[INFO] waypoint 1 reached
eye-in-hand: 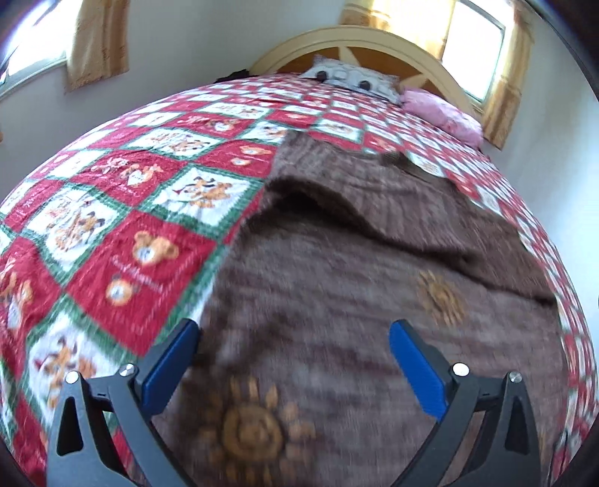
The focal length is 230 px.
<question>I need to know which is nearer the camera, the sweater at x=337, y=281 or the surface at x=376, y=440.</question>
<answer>the surface at x=376, y=440</answer>
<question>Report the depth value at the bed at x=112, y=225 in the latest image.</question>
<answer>14.9 cm</answer>
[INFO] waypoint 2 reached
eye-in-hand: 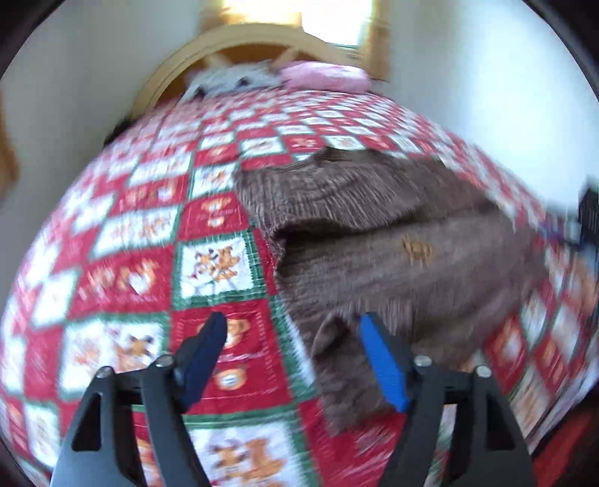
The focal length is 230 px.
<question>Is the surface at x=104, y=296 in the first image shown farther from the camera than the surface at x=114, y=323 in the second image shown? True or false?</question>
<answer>false</answer>
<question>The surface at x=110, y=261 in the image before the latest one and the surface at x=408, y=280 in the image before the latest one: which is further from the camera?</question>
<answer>the surface at x=408, y=280 in the image before the latest one</answer>
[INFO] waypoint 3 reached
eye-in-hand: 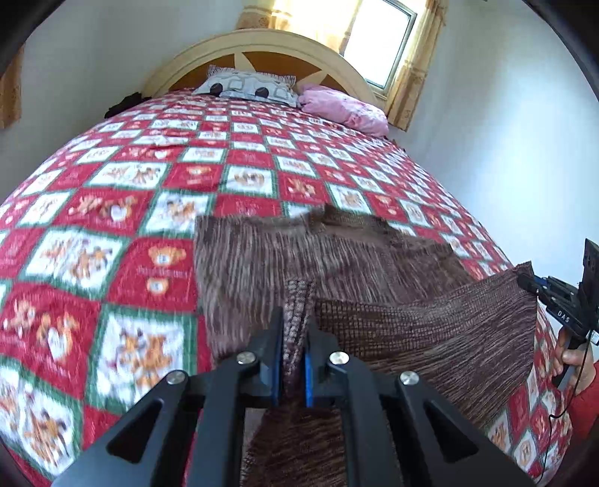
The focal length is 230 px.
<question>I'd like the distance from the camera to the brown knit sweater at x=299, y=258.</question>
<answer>25.3 cm</answer>
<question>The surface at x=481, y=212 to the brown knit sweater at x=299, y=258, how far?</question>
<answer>189.5 cm</answer>
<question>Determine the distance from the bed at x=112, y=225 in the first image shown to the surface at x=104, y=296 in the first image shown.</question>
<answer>7.2 cm</answer>
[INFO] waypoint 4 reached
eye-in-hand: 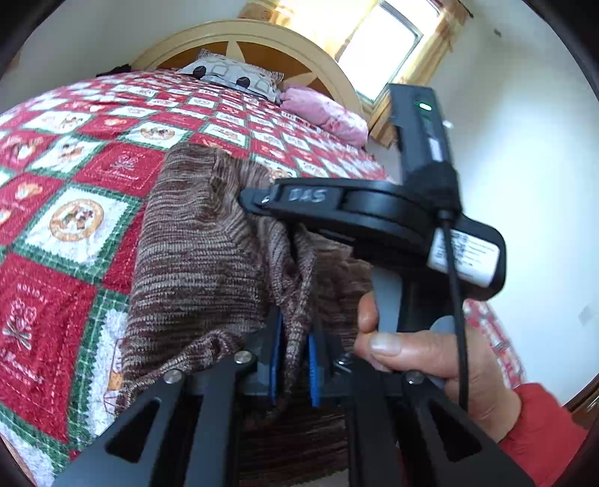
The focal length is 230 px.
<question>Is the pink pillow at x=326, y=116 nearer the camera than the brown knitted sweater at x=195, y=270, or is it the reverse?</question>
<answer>the brown knitted sweater</answer>
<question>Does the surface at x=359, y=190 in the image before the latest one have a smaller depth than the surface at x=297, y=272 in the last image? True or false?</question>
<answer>false</answer>
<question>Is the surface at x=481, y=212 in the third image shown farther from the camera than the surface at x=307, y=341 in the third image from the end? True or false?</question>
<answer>true</answer>
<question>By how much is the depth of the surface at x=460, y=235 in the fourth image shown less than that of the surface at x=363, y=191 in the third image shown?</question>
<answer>38.9 cm</answer>
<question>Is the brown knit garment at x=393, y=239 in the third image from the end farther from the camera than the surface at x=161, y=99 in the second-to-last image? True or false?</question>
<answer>false</answer>
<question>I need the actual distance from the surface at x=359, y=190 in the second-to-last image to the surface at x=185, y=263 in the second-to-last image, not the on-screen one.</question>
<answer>37.9 cm</answer>
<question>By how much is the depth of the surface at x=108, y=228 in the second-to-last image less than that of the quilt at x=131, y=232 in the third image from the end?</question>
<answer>5.6 cm</answer>
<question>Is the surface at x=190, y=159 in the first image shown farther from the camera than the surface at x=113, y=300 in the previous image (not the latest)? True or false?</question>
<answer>true</answer>
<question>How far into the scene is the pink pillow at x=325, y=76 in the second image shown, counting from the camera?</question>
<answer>109.7 cm</answer>
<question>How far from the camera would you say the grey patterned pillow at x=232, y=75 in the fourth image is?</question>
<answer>95.3 cm</answer>
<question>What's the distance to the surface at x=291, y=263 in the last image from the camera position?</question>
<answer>14.2 cm</answer>
